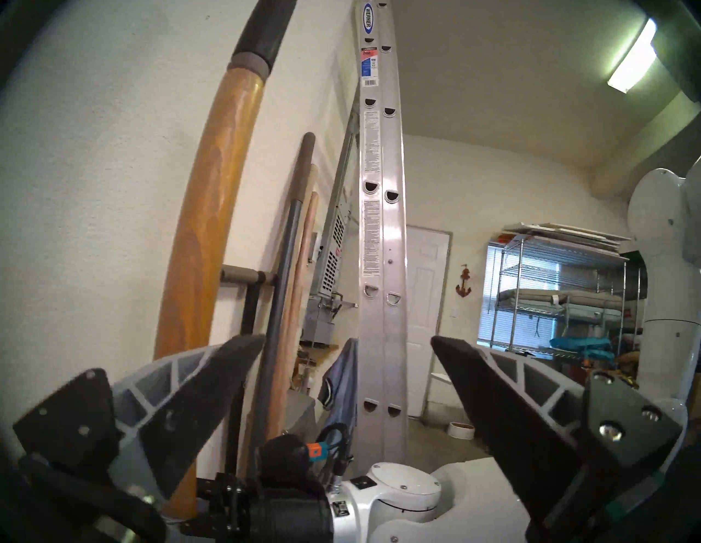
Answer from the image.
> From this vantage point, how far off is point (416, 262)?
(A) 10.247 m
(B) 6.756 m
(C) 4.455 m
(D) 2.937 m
(D) 2.937 m
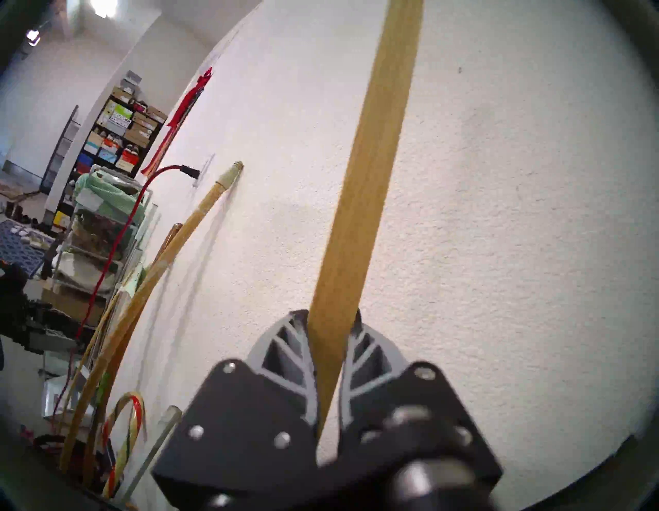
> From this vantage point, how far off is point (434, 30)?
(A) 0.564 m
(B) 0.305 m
(B) 0.305 m
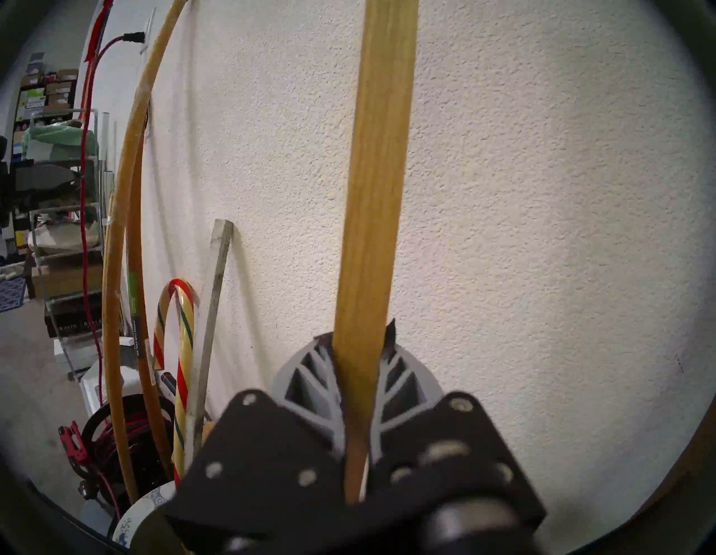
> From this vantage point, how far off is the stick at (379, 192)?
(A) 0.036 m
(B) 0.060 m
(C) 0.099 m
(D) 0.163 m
(C) 0.099 m
